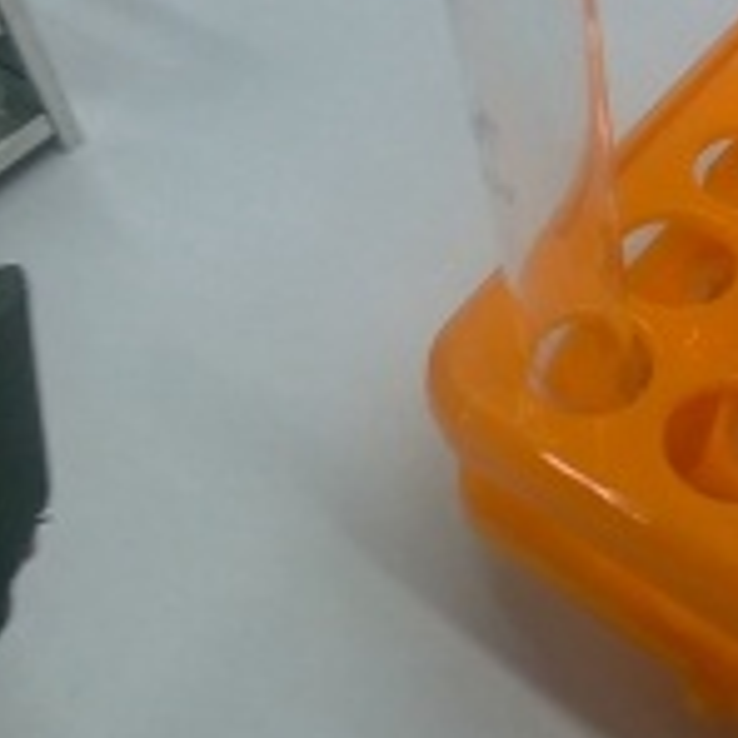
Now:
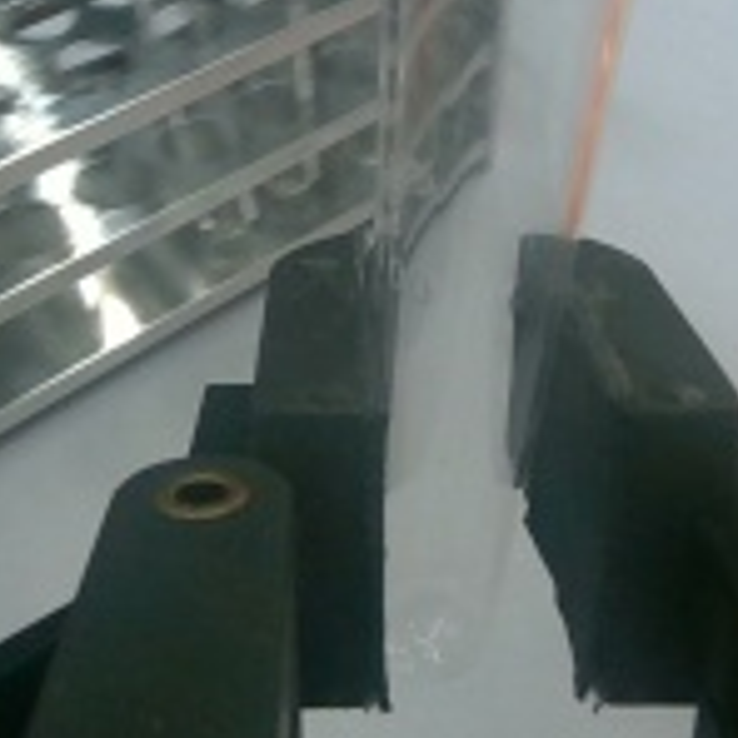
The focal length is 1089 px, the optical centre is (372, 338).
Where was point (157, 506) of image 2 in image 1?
on the gripper
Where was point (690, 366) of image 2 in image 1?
on the gripper
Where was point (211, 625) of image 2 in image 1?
on the gripper
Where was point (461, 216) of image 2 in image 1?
moved
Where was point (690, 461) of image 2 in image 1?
on the gripper
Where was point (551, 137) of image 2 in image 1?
moved
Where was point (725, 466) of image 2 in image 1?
on the gripper
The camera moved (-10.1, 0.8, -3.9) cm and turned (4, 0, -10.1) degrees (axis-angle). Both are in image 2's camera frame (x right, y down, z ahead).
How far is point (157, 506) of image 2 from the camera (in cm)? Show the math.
In image 1: it moves with the camera, so can't triangulate
Depth by eye ~ 7.1 cm
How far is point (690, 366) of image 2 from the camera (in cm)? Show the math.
In image 1: it moves with the camera, so can't triangulate
Depth by eye ~ 8.1 cm
